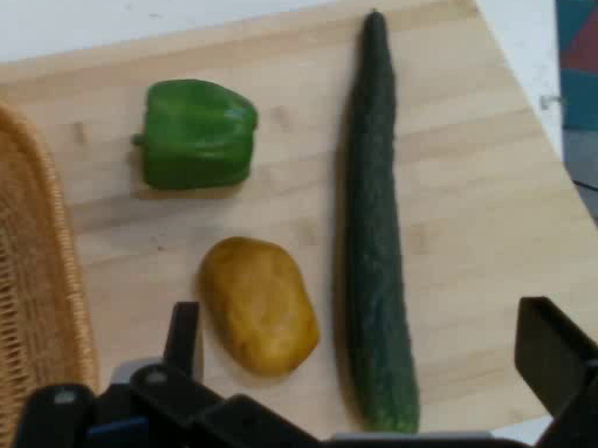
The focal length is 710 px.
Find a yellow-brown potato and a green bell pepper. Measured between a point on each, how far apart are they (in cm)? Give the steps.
Yellow-brown potato: pixel (259, 305), depth ≈ 42.6 cm
Green bell pepper: pixel (197, 136), depth ≈ 46.4 cm
Difference in the image plane ≈ 11.3 cm
Depth difference = 46.4 − 42.6 = 3.8 cm
Total distance = √(difference in the image plane² + depth difference²) = √(11.3² + 3.8²) = 11.9 cm
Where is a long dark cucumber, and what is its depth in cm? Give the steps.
Pixel: (378, 235)
Edge pixels: (344, 225), (397, 221)
Span in the image = √((397 − 344)² + (225 − 221)²) = 53 px
Physical span ≈ 3.5 cm
Distance from the camera = focal length × physical span / span in the image = 710 × 3.5 / 53 = 46.9 cm
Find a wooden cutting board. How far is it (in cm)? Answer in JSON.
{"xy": [481, 212], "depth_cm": 51.0}
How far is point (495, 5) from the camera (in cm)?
62.0
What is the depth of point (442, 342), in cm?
46.6
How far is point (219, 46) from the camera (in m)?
0.580
